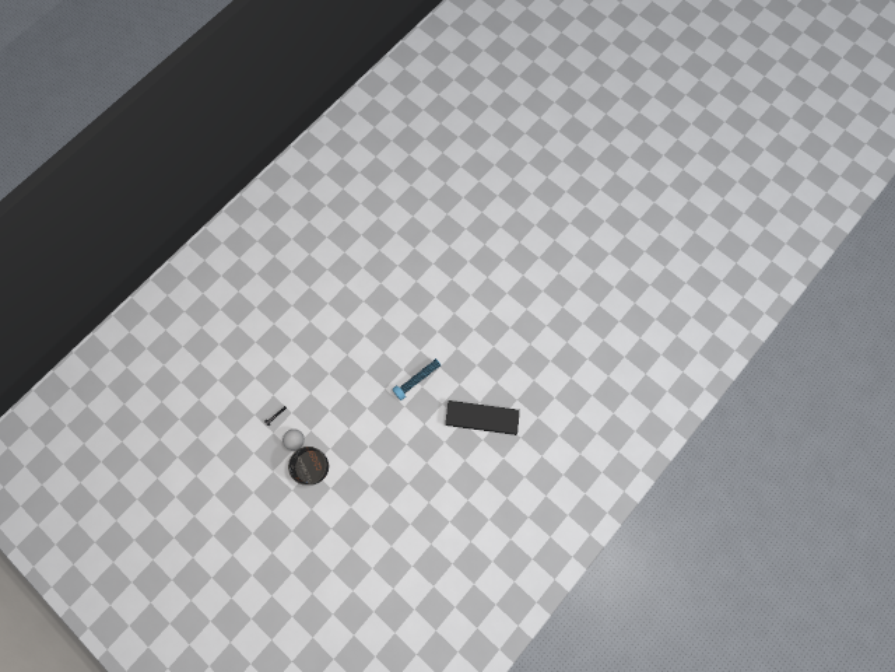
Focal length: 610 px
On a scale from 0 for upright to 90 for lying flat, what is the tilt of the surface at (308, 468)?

Around 90°

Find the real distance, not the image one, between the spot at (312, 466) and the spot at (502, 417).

Around 12.3 inches

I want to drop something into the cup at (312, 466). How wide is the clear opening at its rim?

Around 2.2 inches

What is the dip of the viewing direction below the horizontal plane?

Around 75°

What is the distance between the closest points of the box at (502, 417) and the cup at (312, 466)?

Around 7.6 inches

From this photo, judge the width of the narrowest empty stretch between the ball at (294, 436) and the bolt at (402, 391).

Around 6.2 inches

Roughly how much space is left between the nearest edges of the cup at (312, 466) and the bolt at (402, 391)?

Around 5.7 inches

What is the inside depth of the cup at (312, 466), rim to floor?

Around 1.5 inches

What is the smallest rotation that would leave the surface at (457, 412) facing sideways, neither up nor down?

Around 90°

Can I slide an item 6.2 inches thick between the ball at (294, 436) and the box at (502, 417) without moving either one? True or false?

True

